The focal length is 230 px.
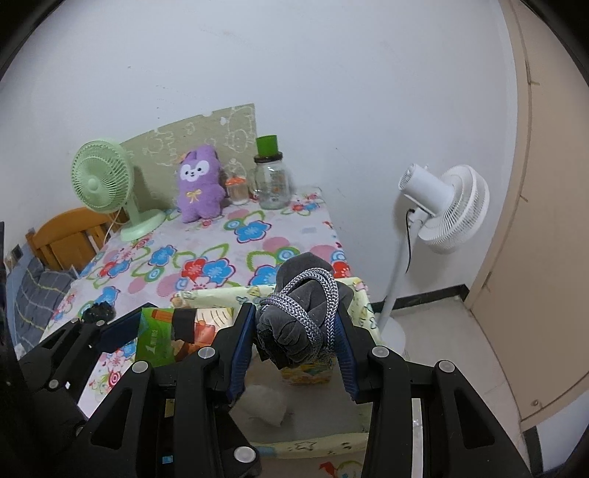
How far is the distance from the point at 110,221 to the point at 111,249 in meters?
0.219

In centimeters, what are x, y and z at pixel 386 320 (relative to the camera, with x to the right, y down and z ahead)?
(43.2, 31.6, 94.8)

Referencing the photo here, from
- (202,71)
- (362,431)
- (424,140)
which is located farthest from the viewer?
(424,140)

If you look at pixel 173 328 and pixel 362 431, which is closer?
pixel 173 328

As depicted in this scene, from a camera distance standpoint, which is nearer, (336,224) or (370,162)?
(370,162)

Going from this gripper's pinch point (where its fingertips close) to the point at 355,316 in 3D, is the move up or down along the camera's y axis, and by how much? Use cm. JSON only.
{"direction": "down", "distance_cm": 2.4}

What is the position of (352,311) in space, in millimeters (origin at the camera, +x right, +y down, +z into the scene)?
(57, 58, 209)

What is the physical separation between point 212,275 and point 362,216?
1.855 feet

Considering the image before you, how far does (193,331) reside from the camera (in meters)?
0.116

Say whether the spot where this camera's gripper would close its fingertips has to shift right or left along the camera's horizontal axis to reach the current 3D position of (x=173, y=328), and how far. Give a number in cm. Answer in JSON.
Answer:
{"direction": "left", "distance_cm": 7.2}

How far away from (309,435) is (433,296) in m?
1.208

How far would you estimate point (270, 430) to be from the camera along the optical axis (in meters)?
0.174

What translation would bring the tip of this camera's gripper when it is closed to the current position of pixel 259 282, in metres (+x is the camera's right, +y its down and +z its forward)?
(-0.055, 0.014, 0.236)

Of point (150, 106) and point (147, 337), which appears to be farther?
point (150, 106)

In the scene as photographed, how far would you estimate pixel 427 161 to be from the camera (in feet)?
2.096

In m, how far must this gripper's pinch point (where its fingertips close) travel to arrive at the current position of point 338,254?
0.289

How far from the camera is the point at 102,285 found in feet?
1.282

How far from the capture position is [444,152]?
614 mm

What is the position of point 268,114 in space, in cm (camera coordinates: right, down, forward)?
(-6.9, -39.2, 55.7)

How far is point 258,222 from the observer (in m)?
0.531

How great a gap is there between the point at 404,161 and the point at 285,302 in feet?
2.397

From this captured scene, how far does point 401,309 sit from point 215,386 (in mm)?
1262

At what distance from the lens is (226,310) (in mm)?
125

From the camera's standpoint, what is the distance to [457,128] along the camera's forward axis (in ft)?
1.816

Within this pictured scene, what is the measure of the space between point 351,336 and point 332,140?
0.646 meters

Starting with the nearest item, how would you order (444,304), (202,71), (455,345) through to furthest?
(202,71), (455,345), (444,304)

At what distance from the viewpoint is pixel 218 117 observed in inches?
21.63
